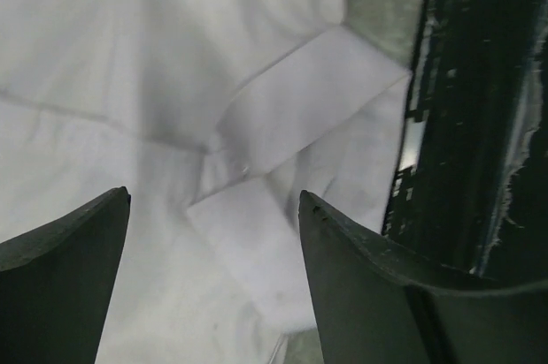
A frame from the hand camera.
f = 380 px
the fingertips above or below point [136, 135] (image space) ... below
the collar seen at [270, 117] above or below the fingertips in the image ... above
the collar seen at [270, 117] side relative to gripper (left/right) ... right
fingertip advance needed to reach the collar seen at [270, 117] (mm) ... 71
